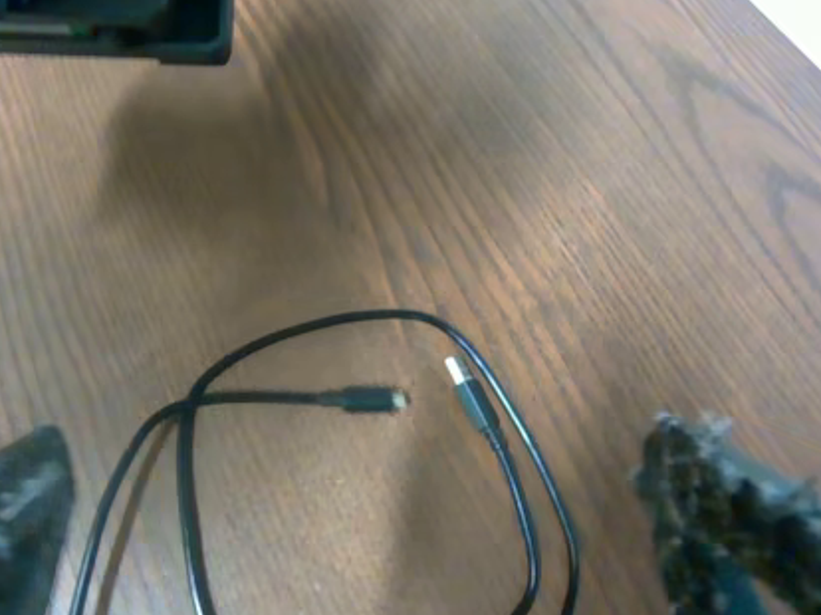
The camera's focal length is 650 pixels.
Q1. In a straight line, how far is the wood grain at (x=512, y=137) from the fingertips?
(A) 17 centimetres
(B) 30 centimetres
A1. B

